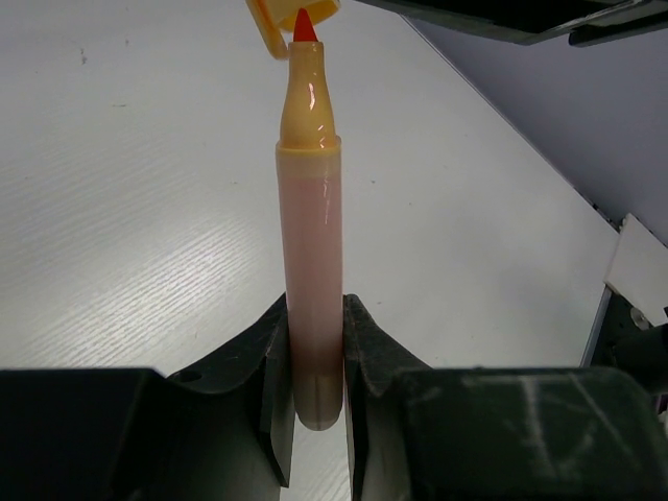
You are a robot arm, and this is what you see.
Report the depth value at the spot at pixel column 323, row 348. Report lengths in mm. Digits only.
102
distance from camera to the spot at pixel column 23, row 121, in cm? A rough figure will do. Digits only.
28
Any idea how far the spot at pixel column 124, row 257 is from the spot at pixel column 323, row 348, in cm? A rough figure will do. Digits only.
22
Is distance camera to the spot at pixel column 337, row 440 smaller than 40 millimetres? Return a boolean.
False
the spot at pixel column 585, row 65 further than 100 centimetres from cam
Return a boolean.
False
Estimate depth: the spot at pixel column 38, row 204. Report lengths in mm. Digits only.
260
